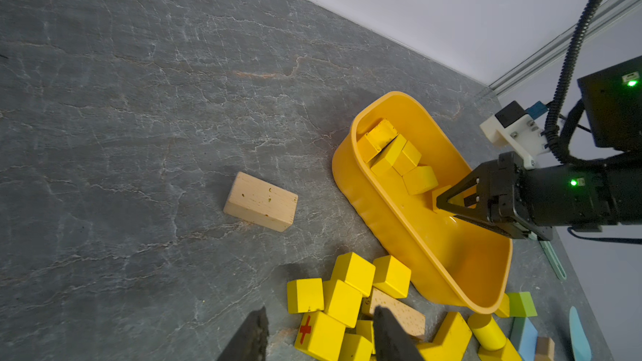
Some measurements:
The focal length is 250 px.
**In this image, how far are the gripper's fingertips from the yellow building block at (319, 337)? Use a full sentence.**
The distance from the fingertips to the yellow building block at (319, 337) is 0.124 m.

